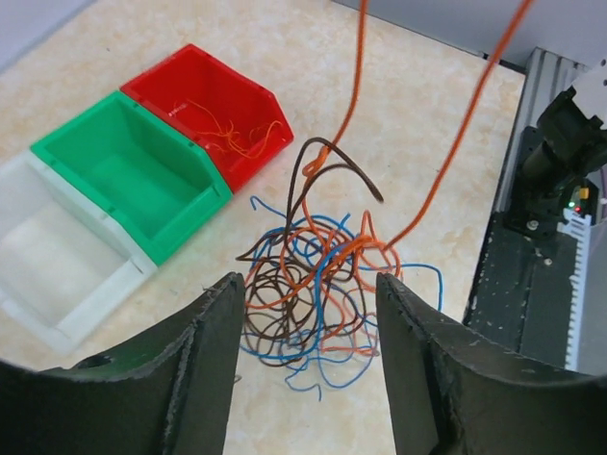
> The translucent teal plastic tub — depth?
52.8cm.
